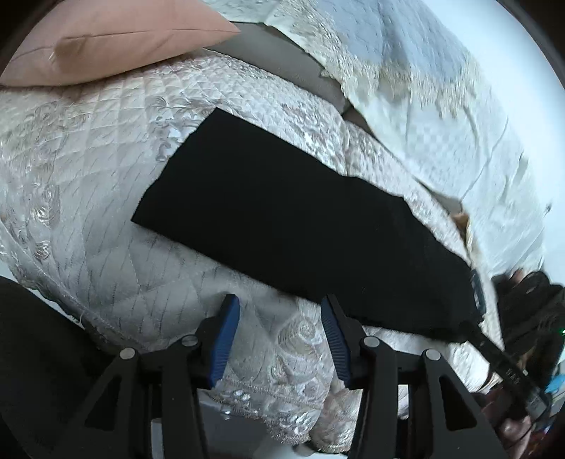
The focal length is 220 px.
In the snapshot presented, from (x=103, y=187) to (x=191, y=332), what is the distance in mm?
110

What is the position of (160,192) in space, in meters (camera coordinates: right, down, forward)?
(-0.076, -0.033, 0.122)

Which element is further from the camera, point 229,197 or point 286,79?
point 286,79

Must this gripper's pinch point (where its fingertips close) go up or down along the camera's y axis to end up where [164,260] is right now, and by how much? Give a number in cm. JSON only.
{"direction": "up", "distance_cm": 2.5}

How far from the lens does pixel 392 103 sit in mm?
433

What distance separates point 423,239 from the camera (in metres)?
0.297

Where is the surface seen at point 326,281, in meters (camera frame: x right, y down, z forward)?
(0.036, 0.029, 0.162)

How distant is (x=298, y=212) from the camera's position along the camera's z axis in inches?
7.05

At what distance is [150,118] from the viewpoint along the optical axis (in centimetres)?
15.3

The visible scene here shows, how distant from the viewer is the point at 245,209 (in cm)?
15.2

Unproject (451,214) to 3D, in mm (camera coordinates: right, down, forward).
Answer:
(632, -104, 605)

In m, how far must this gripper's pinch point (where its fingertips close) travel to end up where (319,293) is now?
0.039

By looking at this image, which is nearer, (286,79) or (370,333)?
(370,333)

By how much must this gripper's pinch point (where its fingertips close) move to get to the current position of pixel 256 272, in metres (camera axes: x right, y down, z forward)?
(-0.014, -0.016, 0.007)

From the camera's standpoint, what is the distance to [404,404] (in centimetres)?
14.3

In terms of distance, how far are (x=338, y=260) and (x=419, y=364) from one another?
12.0 centimetres

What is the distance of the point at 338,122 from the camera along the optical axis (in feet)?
1.490

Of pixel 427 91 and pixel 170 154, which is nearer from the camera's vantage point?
pixel 170 154

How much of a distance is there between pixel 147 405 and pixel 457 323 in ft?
1.220

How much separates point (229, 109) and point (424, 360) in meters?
0.291

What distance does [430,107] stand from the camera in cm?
40.5

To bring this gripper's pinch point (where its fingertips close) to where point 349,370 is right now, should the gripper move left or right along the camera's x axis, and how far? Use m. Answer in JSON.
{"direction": "right", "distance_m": 0.026}

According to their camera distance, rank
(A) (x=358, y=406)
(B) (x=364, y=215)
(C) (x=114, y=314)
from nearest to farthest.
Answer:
(C) (x=114, y=314) → (A) (x=358, y=406) → (B) (x=364, y=215)

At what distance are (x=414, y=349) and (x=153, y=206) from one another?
0.268 metres

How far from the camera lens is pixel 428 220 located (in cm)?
40.0

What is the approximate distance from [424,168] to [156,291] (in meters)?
0.696

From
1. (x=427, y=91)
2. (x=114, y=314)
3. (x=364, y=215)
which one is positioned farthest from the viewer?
(x=427, y=91)
